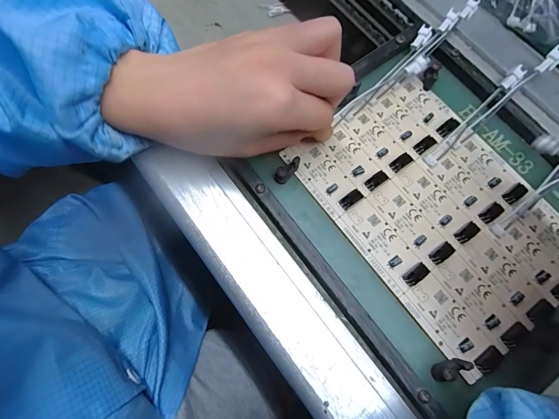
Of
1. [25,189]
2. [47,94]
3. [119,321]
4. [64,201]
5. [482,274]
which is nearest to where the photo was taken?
[47,94]

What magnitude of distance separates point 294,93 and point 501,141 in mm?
180

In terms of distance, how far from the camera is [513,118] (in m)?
0.266

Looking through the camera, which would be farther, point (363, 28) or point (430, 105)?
point (363, 28)

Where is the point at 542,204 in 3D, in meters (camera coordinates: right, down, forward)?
(0.184, -0.003, 0.254)

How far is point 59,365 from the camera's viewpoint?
25.1 cm

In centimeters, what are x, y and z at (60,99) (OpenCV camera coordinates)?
(-11.4, -5.7, 16.7)

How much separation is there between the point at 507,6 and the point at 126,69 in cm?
30.4

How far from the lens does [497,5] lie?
293mm

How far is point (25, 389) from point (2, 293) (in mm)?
95

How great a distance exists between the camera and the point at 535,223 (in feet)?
0.822

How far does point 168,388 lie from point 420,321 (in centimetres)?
29.1

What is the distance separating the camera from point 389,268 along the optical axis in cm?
23.6

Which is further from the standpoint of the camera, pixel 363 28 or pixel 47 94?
pixel 363 28

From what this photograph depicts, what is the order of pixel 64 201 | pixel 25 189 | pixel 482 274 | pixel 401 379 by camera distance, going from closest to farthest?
pixel 401 379
pixel 482 274
pixel 64 201
pixel 25 189

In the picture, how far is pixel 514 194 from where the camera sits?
25.1 cm

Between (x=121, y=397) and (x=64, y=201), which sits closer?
(x=121, y=397)

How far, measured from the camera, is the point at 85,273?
413 millimetres

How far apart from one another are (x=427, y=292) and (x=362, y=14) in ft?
0.876

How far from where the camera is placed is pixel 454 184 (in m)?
0.257

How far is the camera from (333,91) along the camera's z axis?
8.06 inches

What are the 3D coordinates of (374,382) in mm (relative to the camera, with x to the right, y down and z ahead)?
(56, 104, 209)

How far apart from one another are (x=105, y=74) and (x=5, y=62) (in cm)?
5.5
